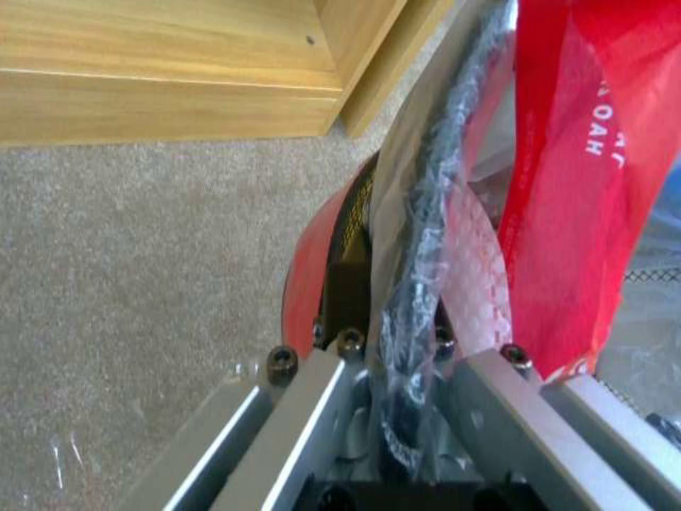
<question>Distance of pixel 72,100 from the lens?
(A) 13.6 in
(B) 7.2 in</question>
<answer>A</answer>
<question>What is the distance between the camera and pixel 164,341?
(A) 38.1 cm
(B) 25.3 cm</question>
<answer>A</answer>
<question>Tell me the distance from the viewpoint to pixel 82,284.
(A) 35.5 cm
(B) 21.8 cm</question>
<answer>A</answer>
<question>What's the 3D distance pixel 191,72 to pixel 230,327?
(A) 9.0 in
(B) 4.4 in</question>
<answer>A</answer>
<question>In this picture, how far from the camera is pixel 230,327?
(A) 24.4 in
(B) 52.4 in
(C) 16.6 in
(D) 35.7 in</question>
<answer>C</answer>
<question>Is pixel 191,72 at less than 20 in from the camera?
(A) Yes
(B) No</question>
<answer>A</answer>
